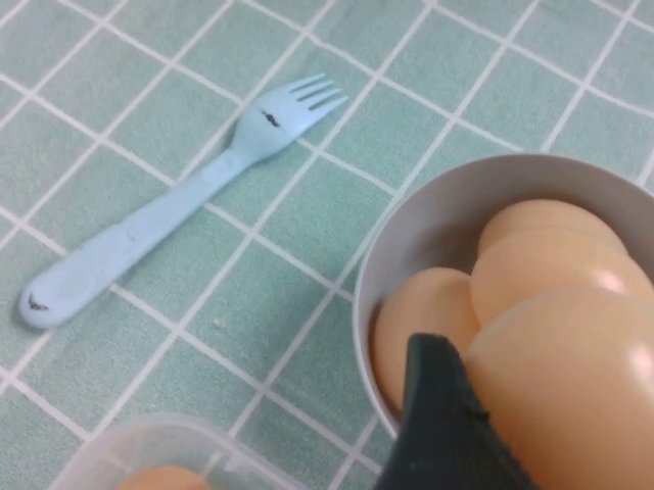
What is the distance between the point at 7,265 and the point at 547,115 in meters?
0.238

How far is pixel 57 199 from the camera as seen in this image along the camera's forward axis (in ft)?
0.873

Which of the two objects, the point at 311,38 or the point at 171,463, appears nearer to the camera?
the point at 171,463

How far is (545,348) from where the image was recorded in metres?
0.102

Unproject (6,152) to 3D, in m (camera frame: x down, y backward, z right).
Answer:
(-0.043, -0.276, -0.142)

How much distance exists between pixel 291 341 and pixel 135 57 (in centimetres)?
15.8

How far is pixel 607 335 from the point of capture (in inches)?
3.98

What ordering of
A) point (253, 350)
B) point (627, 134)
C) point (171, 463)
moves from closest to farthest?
point (171, 463)
point (253, 350)
point (627, 134)

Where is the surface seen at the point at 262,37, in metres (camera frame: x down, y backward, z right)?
(-0.102, -0.299, -0.032)

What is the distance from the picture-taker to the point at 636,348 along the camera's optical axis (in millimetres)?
100

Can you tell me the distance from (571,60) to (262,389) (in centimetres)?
20.4

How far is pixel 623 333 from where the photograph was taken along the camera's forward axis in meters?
0.101

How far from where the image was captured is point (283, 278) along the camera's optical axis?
25.0cm

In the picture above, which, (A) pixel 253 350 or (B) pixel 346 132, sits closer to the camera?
(A) pixel 253 350

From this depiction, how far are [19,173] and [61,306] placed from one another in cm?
7.4

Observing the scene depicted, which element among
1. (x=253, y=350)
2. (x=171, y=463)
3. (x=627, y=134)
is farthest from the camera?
(x=627, y=134)

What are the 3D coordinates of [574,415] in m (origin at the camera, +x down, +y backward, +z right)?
(0.025, -0.096, 0.037)

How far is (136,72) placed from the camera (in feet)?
0.957

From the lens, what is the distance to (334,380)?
9.23 inches

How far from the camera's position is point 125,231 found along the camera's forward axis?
24.8 centimetres

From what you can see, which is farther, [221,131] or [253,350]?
[221,131]

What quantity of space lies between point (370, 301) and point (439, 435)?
0.443ft

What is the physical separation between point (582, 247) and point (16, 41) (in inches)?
10.80
